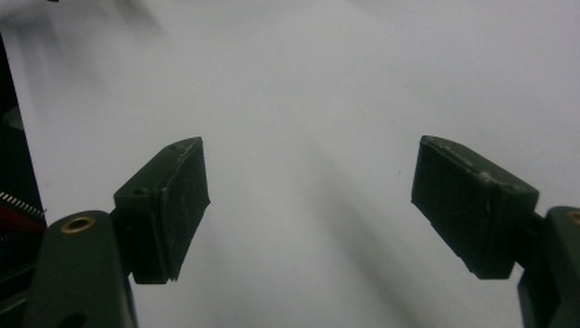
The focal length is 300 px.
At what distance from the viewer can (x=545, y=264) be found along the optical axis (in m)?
0.063

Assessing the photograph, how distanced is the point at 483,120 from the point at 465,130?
0.012 meters

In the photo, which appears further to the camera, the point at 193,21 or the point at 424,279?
the point at 193,21

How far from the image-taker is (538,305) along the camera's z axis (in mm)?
64

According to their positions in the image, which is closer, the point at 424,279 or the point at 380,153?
the point at 424,279

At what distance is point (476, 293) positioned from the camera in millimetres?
126

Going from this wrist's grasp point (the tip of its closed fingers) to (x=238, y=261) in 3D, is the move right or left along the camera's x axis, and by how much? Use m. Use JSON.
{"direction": "left", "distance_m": 0.035}

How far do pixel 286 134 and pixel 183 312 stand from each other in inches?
4.40

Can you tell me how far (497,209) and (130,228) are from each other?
0.087m

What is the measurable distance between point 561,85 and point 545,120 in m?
0.027

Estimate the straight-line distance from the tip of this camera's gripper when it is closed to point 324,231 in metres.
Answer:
0.050

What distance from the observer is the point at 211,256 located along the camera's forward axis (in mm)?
158

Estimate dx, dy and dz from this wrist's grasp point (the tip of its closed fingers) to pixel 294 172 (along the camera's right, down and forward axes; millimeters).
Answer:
(-6, -1, 59)

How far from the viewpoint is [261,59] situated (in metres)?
0.222

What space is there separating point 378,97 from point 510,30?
0.098 metres

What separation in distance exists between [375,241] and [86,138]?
214 millimetres

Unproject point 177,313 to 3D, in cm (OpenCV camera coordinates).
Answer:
(-5.6, 7.5, 14.8)

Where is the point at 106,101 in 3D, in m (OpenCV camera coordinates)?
(-0.145, -0.049, 0.234)

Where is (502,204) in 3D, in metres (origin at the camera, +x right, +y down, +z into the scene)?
(0.050, 0.010, 0.069)

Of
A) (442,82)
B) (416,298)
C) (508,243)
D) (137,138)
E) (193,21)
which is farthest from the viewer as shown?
(193,21)

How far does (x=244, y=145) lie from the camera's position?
18.8cm

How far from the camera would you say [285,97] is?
0.200 meters

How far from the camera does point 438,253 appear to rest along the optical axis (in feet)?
0.448

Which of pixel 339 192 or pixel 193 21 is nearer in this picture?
pixel 339 192

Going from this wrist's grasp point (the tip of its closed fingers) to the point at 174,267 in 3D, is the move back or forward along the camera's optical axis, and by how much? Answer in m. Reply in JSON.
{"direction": "back", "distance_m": 0.037}

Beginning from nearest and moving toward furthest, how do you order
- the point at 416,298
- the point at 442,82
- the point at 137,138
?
1. the point at 416,298
2. the point at 442,82
3. the point at 137,138

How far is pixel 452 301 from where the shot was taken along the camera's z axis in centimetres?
12.6
